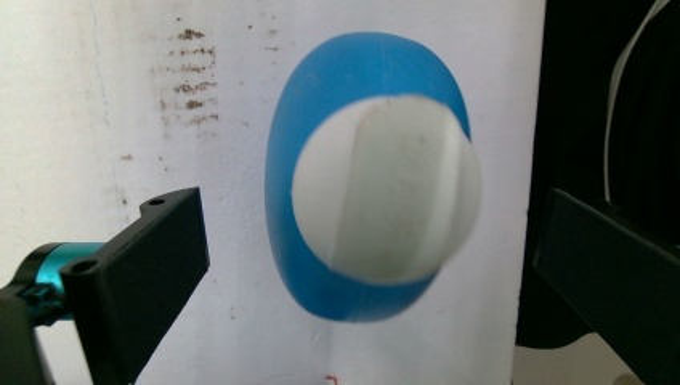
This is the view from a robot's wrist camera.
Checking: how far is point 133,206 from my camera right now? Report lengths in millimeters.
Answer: 247 millimeters
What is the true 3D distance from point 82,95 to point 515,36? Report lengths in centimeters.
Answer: 29.7 centimeters
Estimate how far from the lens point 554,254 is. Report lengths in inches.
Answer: 3.6 inches
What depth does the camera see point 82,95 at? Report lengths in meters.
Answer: 0.233 meters
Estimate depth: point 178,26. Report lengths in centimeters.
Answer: 22.8 centimeters
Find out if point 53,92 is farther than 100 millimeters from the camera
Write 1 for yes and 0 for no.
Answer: 1
